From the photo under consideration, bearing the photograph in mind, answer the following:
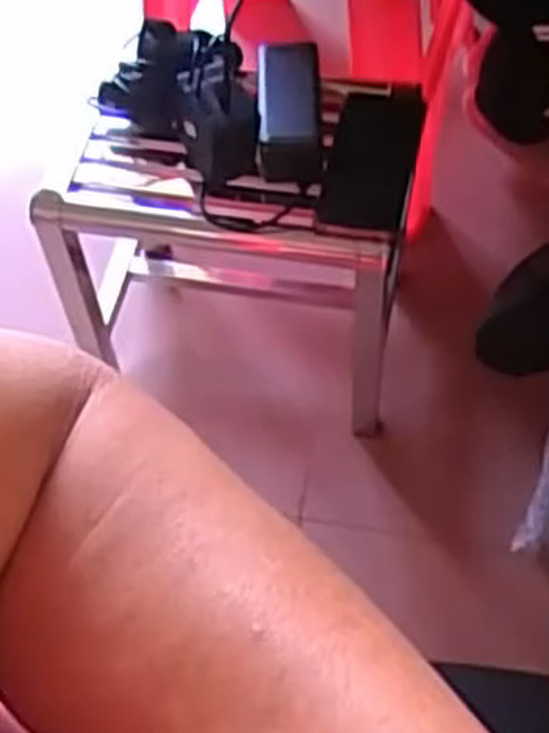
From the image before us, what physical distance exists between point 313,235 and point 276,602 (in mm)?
648

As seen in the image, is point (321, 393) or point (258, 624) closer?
point (258, 624)

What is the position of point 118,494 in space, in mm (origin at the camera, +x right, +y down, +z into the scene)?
(-41, 33, 281)

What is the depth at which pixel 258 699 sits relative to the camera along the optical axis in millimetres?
246

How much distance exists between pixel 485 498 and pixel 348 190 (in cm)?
33.2

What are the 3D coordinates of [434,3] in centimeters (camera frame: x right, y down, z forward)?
(16.8, -37.9, 108.2)

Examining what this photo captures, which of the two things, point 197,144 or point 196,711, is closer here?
point 196,711

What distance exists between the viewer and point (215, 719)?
247 millimetres

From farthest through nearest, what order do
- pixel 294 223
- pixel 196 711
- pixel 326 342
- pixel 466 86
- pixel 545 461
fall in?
pixel 466 86 → pixel 326 342 → pixel 545 461 → pixel 294 223 → pixel 196 711

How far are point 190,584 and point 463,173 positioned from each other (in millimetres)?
1164

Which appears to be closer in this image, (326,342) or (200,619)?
(200,619)

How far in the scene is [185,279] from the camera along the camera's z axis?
1152 millimetres

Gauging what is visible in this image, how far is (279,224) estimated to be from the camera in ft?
2.92

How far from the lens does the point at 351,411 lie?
113.7 cm

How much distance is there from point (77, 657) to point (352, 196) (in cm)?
82.7

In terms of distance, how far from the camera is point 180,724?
25.2 cm

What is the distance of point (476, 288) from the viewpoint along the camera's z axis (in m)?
1.33

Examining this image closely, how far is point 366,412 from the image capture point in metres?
1.13

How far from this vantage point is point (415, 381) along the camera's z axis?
1.10 meters

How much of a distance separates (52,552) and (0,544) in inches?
0.55

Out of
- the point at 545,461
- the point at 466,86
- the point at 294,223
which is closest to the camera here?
the point at 294,223

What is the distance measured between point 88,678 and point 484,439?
83.8 centimetres

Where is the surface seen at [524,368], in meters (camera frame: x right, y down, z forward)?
(0.242, 0.001, 1.040)
